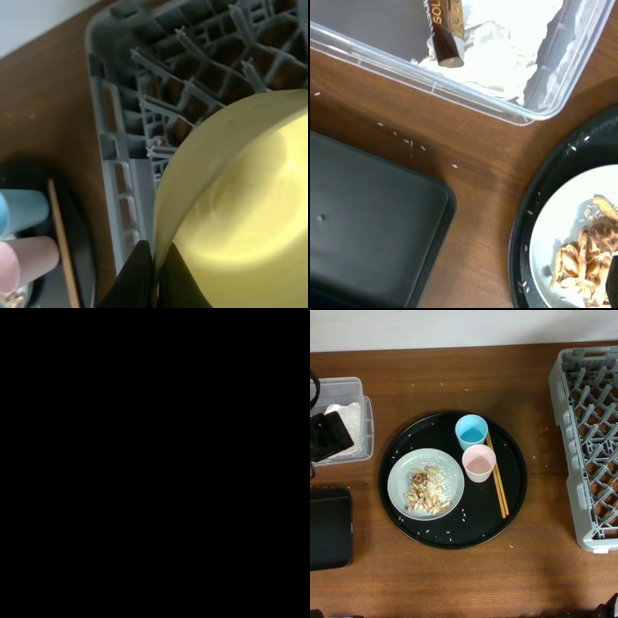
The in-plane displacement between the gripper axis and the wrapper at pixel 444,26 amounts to 14 millimeters to the left and 61 millimeters up.
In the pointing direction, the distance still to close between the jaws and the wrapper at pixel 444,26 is 246 millimeters.
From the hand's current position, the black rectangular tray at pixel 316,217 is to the left.
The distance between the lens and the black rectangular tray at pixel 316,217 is 349 millimeters.
